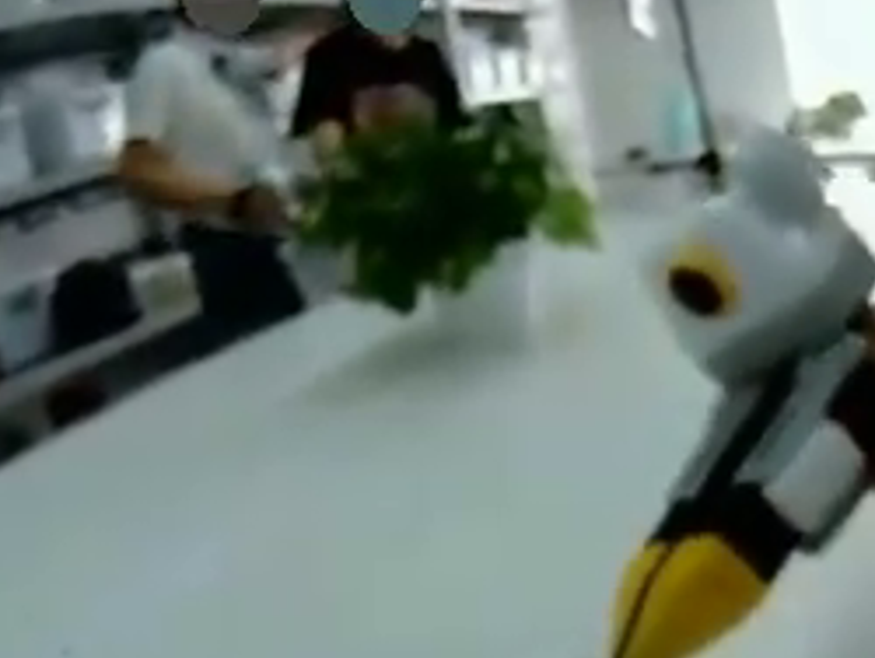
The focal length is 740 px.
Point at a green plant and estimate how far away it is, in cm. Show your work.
Position in the image: (418, 201)
Endpoints: (322, 245), (555, 159)
Size in pixels = √((555 - 322)² + (245 - 159)²) = 248 px
True size ≈ 30.7 cm
Depth = focal length × true size / size in pixels = 740 × 30.7 / 248 = 91.6 cm
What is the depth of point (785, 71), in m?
4.320
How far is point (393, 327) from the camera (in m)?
1.145
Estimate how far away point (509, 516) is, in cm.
54.1
